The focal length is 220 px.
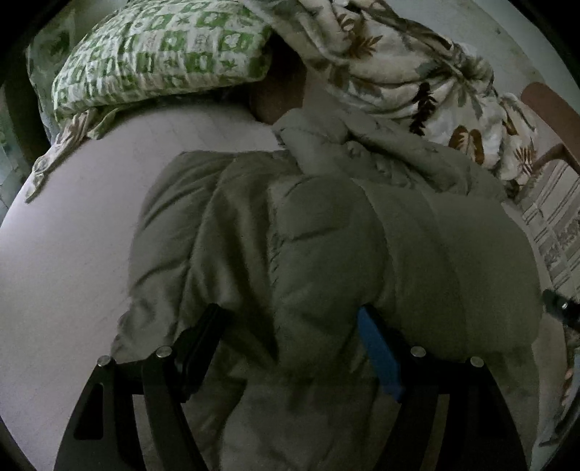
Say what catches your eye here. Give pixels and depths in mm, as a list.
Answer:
- grey-green padded jacket (326, 236): 129 mm

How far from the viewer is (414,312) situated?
0.114 meters

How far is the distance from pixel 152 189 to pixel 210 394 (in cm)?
15.9

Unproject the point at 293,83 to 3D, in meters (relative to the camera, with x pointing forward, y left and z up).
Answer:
(0.323, -0.007, 0.297)

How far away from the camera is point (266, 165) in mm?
179

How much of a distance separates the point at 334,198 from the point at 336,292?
61 millimetres

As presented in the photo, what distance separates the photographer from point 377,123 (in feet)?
0.685

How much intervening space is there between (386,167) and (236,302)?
7.08 inches

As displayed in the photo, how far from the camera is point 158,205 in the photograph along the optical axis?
14.2cm

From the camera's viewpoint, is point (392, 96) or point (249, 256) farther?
point (392, 96)

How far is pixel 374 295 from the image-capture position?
118 millimetres

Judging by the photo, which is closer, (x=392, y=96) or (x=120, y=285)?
(x=120, y=285)

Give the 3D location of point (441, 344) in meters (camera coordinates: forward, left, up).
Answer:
(0.106, -0.095, -0.060)

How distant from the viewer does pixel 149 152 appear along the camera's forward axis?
256 millimetres

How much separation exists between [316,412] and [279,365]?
4.2cm

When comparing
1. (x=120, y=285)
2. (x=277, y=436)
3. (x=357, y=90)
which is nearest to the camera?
(x=277, y=436)

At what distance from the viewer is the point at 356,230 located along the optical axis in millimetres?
130

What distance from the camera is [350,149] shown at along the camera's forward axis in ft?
0.642
